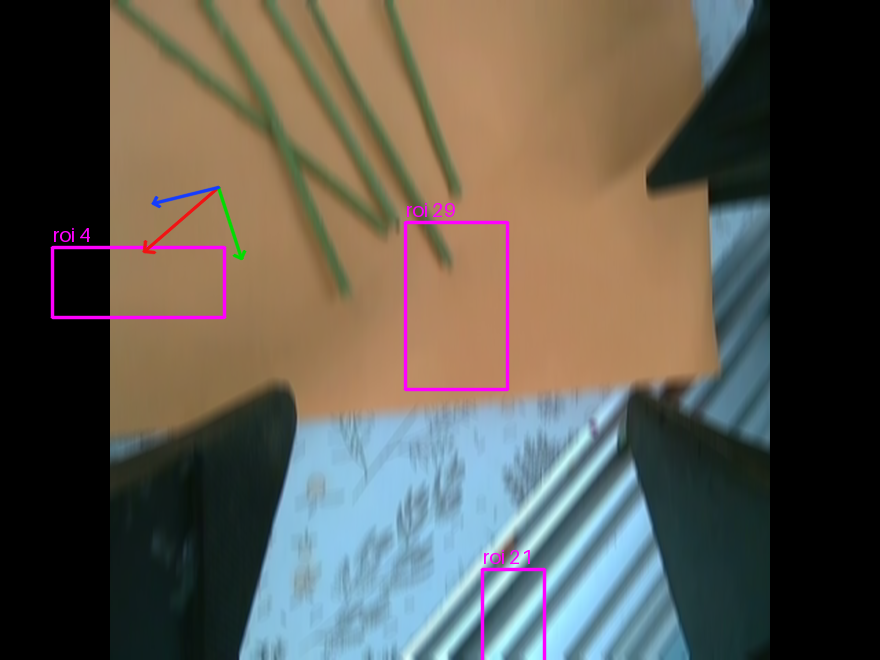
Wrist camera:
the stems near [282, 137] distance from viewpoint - 25.7 cm
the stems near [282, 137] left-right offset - Left 8.5 cm
